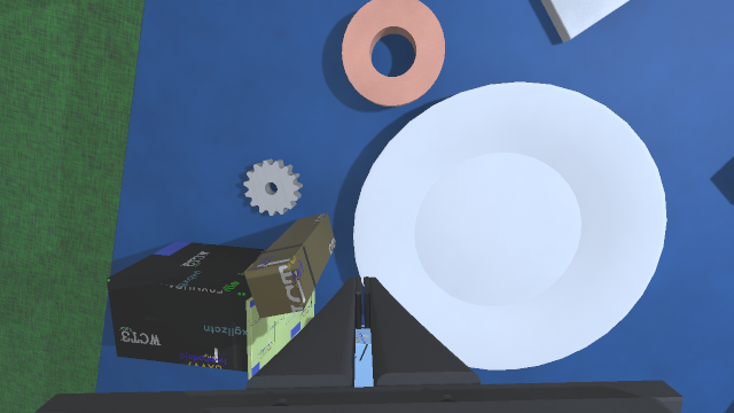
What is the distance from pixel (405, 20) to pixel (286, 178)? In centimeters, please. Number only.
14
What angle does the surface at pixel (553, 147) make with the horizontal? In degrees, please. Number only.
20
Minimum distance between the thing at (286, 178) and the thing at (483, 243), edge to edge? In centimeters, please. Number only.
5
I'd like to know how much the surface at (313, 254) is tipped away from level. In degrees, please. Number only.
90
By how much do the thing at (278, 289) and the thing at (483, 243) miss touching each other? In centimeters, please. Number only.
2
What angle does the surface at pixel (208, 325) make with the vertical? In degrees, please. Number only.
90
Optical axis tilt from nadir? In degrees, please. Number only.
15
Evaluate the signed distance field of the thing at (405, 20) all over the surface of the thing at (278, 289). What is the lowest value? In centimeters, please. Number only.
10
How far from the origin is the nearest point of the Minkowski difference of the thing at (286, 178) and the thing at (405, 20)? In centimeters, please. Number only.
8
